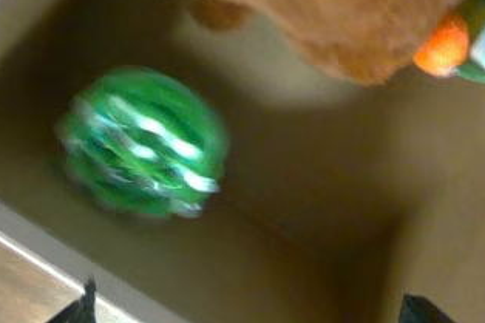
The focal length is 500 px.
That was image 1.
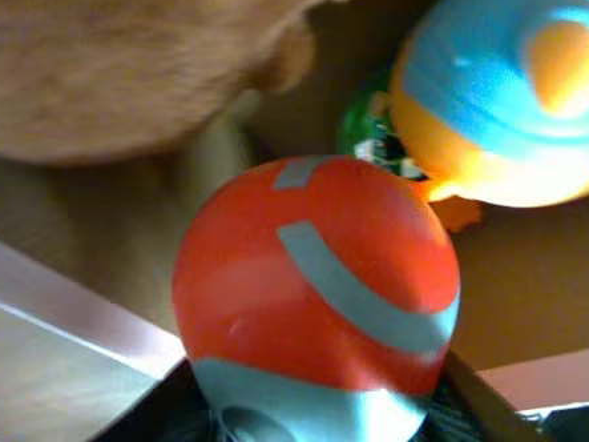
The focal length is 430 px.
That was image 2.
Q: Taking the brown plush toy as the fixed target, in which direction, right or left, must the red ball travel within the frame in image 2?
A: left
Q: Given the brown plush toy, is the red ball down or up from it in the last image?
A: down
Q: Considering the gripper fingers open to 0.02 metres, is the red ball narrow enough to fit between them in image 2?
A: no
